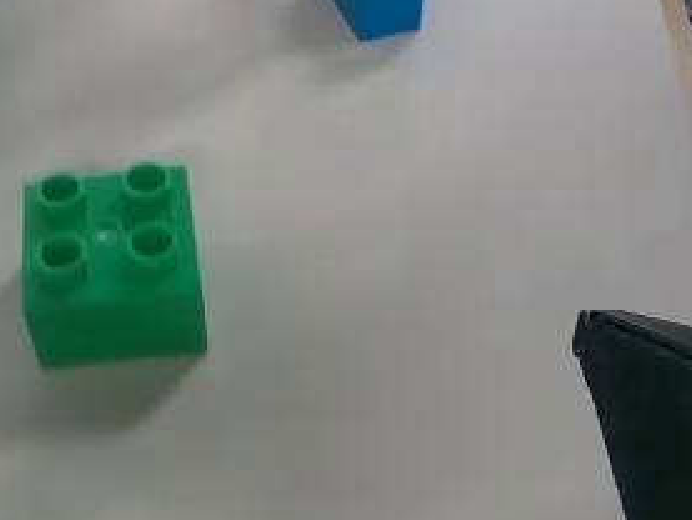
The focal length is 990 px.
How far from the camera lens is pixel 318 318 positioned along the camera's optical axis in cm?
18.7

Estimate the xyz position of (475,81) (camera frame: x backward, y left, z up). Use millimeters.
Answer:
(-234, -29, 41)

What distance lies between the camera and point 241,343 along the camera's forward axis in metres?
0.183

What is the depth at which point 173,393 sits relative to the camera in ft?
0.574

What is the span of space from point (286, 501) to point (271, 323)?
0.122 feet

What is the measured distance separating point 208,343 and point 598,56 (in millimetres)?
119

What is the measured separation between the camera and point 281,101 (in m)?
0.230

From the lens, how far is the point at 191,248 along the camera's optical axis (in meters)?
0.172

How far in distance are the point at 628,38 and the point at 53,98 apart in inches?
5.36

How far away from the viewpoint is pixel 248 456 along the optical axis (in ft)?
0.548

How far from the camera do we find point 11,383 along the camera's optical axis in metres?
0.176

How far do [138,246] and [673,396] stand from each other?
4.08 inches

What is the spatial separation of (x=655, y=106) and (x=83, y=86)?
5.12 inches

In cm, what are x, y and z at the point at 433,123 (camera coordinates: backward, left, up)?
(-22.4, -1.8, 3.0)

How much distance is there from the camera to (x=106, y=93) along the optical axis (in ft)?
0.761

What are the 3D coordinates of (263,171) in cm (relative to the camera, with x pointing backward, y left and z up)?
(-21.4, 1.8, 1.9)

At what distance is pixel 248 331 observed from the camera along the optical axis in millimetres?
185
